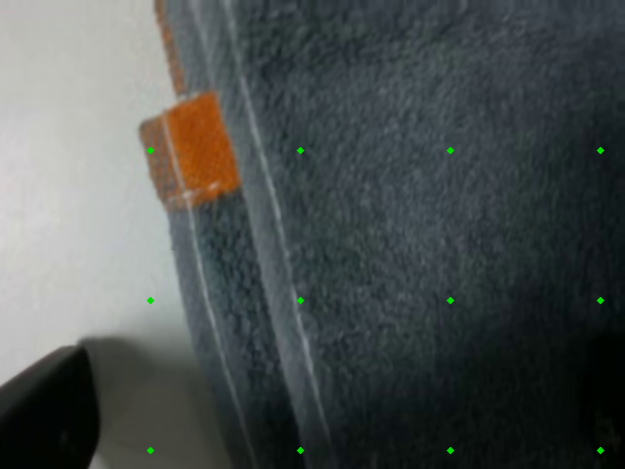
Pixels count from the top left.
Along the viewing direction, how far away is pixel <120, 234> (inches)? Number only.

4.3

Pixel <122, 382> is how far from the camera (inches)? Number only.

4.2

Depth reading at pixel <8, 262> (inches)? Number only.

4.3

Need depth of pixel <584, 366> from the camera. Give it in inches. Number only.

4.1

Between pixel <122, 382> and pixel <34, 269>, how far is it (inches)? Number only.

1.0

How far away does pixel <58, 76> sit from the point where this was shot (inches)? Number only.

4.2

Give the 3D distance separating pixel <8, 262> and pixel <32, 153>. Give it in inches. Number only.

0.8

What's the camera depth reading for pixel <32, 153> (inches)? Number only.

4.2

